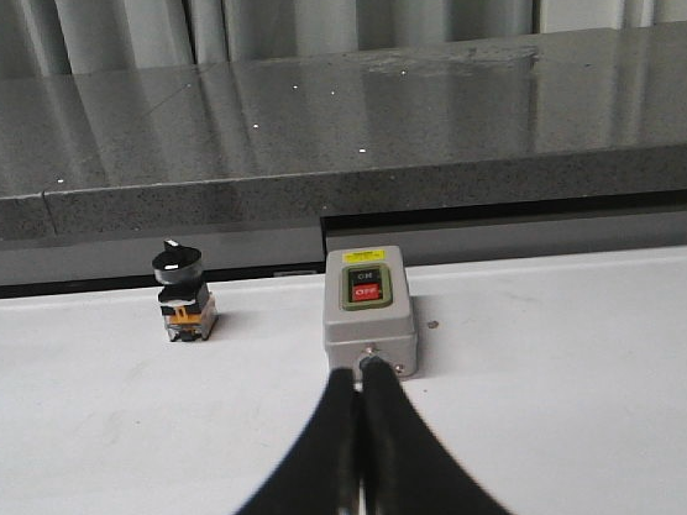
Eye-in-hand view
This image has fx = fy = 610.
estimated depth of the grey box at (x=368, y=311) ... 0.387 m
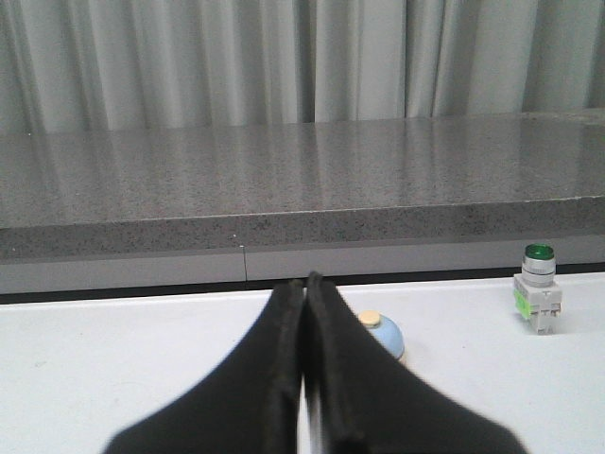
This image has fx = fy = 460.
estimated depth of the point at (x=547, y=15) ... 1.127 m
